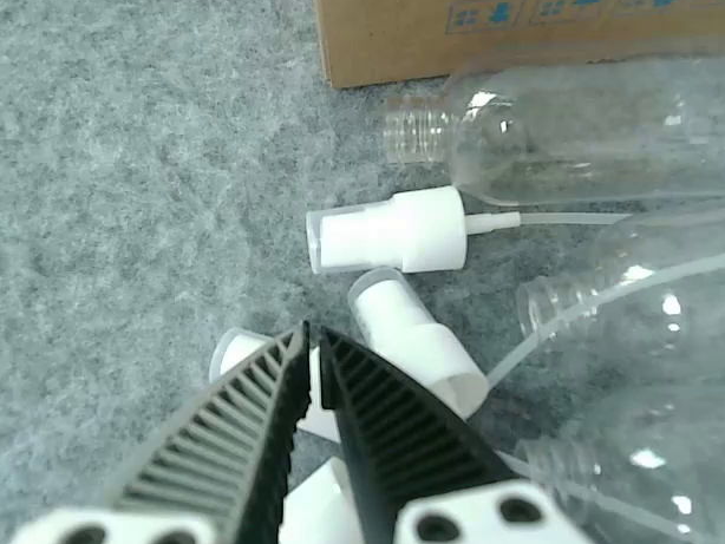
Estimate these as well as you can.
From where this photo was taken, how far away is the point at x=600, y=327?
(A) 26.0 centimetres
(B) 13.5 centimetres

(B)

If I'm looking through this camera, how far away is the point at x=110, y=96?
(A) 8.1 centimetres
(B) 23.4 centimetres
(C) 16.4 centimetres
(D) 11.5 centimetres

(C)

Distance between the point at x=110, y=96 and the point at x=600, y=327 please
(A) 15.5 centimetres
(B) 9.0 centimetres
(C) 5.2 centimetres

(A)

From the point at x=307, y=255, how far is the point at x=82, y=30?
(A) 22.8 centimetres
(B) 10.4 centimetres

(B)

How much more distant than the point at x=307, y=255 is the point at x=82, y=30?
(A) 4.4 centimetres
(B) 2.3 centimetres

(B)

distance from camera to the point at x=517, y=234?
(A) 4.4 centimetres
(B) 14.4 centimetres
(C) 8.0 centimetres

(B)

